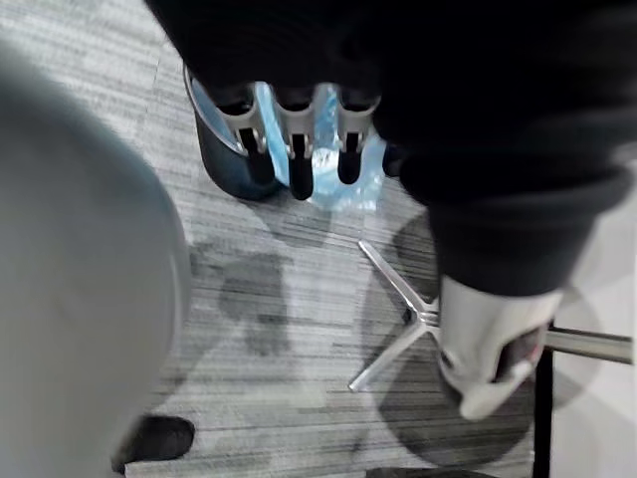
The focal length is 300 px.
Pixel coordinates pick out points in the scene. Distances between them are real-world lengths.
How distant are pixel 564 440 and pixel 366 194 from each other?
89.1cm

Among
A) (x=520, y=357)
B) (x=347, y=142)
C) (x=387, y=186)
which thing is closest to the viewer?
(x=520, y=357)

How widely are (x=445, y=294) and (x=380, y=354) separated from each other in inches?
25.26

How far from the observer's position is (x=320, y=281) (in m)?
0.654

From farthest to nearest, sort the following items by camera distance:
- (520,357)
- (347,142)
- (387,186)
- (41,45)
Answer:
(387,186) → (41,45) → (347,142) → (520,357)

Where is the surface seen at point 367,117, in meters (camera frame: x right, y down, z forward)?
(0.017, -0.057, 0.134)

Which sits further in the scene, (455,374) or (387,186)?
(387,186)

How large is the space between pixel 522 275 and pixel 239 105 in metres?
0.115

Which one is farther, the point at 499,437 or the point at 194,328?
the point at 499,437

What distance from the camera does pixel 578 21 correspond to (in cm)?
3.7

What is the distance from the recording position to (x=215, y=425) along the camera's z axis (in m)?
0.543

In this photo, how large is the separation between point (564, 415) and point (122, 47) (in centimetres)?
129.0

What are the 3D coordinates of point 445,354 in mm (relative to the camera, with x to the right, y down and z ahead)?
(30, 28, 78)

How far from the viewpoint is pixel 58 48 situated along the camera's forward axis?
0.503 m

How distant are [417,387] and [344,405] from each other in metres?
0.193

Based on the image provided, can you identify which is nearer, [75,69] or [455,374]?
[455,374]

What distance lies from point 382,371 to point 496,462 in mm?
429

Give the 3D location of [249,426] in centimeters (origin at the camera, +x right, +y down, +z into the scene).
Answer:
(-14.9, 33.8, 56.5)

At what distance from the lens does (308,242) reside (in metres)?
0.652

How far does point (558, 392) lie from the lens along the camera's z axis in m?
0.808

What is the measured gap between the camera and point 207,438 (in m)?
0.536

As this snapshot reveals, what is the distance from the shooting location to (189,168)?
1.866 feet

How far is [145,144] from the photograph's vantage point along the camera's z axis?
54.2 centimetres
